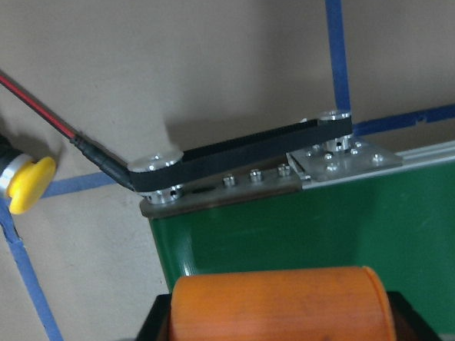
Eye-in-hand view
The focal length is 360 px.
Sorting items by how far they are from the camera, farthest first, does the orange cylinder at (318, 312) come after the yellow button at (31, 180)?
Yes.

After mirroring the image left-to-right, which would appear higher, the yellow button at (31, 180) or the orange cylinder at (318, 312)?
The yellow button.

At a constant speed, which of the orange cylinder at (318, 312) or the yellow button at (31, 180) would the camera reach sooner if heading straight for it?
The orange cylinder.

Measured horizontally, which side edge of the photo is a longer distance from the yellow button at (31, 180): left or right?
Right.

